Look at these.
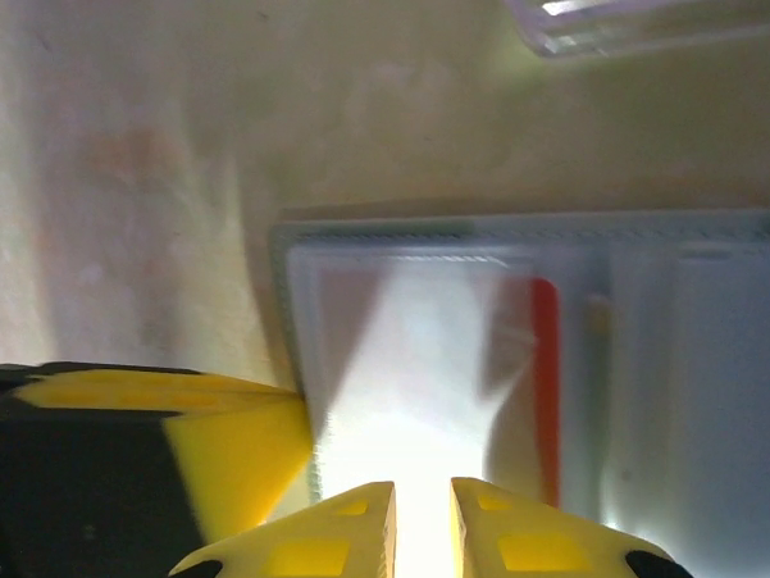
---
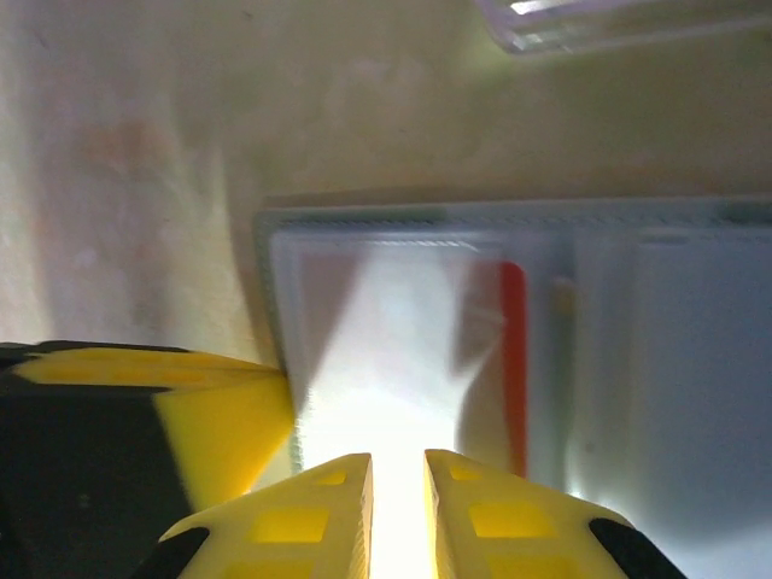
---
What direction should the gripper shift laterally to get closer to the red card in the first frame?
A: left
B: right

B: right

